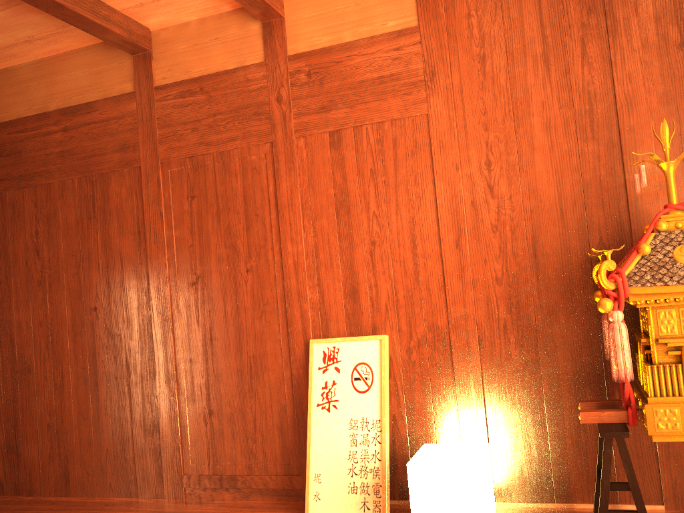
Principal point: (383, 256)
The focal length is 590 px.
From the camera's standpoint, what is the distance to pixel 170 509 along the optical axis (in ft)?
9.68

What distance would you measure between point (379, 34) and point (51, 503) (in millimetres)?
3044

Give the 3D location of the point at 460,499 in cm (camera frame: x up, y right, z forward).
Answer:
(-91, 29, 221)

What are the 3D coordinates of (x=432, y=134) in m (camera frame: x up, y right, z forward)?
(0.56, 0.23, 2.73)

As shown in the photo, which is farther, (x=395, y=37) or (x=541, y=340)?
(x=395, y=37)

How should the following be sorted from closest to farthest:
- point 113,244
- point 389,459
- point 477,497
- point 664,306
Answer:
point 664,306
point 477,497
point 389,459
point 113,244

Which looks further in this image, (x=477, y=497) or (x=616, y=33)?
(x=616, y=33)

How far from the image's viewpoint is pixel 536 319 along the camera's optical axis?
2575 mm

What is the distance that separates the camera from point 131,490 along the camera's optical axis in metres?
3.20

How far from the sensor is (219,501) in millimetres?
3011

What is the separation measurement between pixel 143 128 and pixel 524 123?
2026mm

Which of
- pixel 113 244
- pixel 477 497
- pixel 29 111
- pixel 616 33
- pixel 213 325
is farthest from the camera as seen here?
pixel 29 111

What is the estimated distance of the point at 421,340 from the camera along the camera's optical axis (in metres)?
2.73

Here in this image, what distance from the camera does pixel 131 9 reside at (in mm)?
3010

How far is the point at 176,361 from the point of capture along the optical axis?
10.3 feet

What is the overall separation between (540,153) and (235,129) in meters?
1.54

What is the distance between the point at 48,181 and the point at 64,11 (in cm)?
109

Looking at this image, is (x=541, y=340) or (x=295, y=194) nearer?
(x=541, y=340)

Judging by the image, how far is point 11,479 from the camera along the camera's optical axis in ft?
11.3

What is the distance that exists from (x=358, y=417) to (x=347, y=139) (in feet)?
4.31

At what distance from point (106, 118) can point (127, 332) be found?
1.20 meters

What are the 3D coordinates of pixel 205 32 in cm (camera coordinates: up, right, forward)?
(119, -94, 313)

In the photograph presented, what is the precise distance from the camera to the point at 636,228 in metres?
2.45
